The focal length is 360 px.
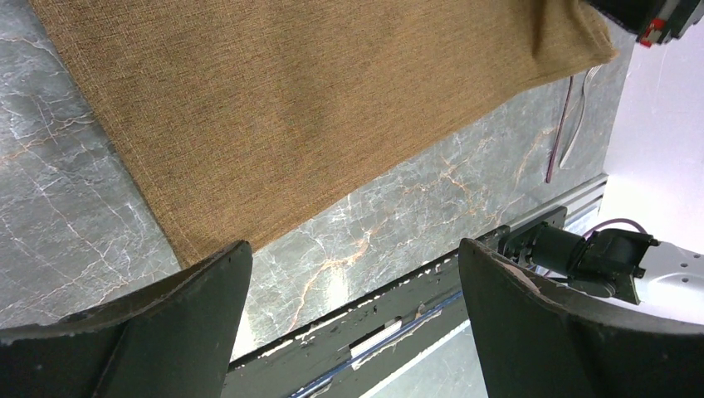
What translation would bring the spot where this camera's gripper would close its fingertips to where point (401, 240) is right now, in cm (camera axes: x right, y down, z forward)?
(4.4, 2.1, 19.7)

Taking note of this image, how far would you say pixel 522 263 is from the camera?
1.729 ft

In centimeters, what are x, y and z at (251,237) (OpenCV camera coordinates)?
(-7.0, 2.5, 23.9)

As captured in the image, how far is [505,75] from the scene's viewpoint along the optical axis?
37.3 cm

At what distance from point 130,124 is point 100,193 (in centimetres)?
3.8

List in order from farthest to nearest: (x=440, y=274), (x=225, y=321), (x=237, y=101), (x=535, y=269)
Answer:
(x=535, y=269)
(x=440, y=274)
(x=237, y=101)
(x=225, y=321)

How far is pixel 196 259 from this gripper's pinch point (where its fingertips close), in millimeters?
120

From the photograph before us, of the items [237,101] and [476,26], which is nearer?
[237,101]

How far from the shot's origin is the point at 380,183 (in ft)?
1.002

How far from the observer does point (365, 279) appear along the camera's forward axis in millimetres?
330

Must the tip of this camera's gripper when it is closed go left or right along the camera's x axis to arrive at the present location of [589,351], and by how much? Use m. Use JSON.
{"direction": "right", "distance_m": 0.044}

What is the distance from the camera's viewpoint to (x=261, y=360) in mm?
277

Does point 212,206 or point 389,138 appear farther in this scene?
point 389,138

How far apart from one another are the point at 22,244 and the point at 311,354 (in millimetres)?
219

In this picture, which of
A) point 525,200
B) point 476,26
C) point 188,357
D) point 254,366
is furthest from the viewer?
point 525,200

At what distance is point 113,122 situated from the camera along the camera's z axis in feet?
0.567

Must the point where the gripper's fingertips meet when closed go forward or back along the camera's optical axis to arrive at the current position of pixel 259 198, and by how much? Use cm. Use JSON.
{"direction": "forward", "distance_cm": 8.6}

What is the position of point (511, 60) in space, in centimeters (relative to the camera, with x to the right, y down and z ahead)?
(16.1, -14.6, 37.1)

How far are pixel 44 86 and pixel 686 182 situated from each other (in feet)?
2.806

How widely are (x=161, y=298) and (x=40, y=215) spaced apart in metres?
0.131

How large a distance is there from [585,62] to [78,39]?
1.380ft

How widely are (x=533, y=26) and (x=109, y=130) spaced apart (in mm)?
380

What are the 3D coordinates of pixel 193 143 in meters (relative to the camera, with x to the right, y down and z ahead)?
(-0.092, -0.032, 0.199)

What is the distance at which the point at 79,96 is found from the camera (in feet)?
0.535

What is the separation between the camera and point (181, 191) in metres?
0.203

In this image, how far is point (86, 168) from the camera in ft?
0.566
